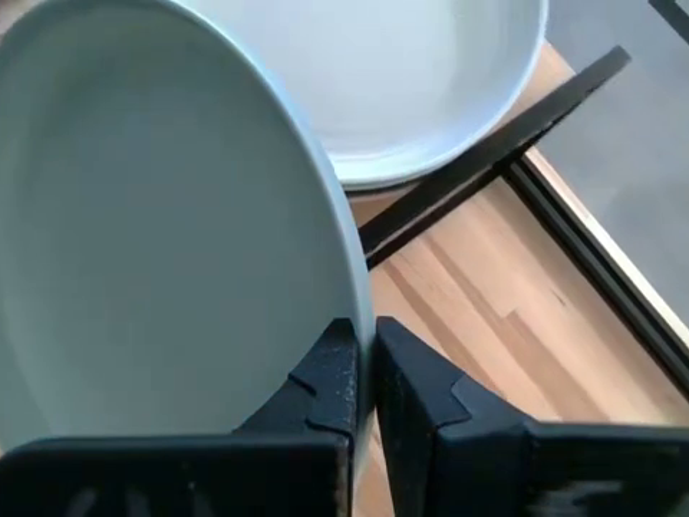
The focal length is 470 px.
the point at 594,306 camera range: 41.5 cm
the point at 323,181 depth estimate: 9.9 cm
the point at 81,309 depth: 16.4 cm
